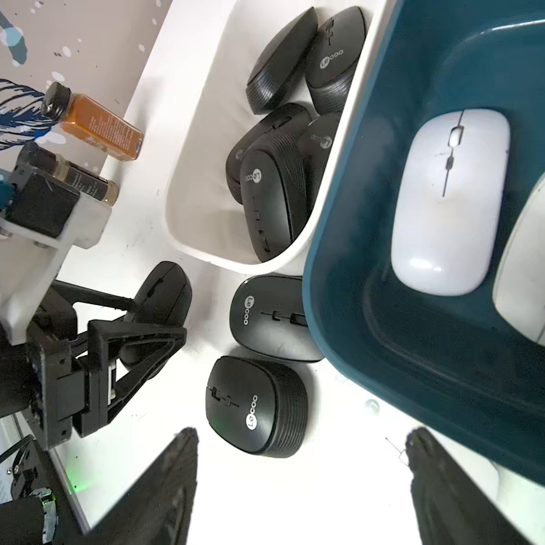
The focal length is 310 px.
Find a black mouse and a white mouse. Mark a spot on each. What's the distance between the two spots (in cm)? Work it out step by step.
Black mouse: pixel (255, 392), depth ≈ 21.3 cm
White mouse: pixel (449, 199), depth ≈ 17.7 cm
Difference in the image plane ≈ 16.6 cm
Depth difference = 21.3 − 17.7 = 3.6 cm
Total distance = √(difference in the image plane² + depth difference²) = √(16.6² + 3.6²) = 17.0 cm
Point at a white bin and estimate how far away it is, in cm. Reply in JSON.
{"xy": [207, 228], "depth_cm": 28.6}
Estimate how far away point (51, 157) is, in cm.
37.9
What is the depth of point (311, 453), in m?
0.215
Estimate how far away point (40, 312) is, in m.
0.193
